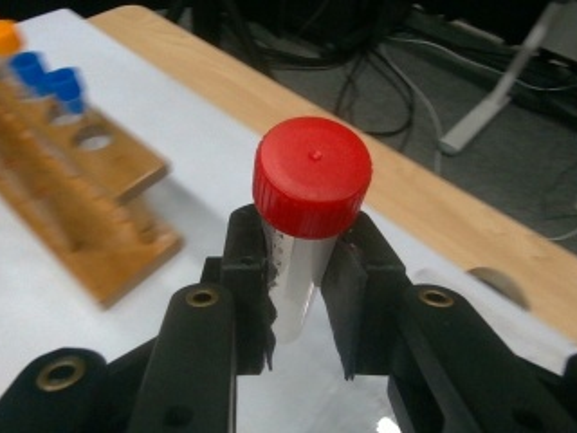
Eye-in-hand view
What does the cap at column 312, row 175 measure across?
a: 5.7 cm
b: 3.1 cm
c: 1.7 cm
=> c
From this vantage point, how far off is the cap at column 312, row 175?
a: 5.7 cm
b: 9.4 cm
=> a
